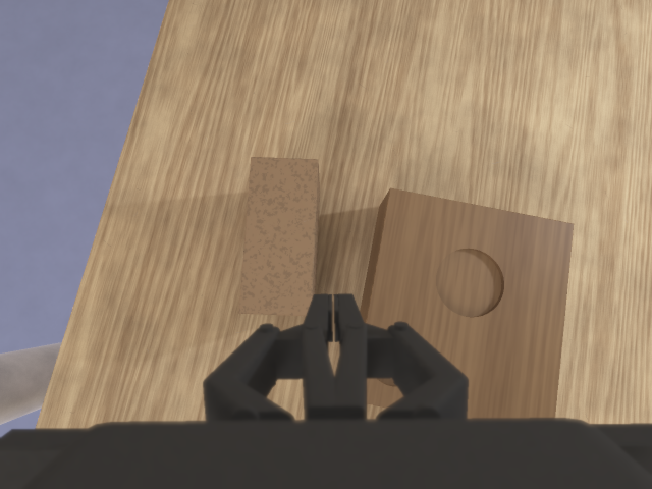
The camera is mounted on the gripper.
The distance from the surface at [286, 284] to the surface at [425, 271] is 4.3 inches.
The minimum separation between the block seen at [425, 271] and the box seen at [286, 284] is 1.7 inches.
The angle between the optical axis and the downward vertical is 8°.
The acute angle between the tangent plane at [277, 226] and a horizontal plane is 0°.
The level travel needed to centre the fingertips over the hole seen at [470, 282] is 4.4 inches.
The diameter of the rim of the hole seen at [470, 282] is 2.1 inches.
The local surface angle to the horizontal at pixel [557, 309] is 0°.
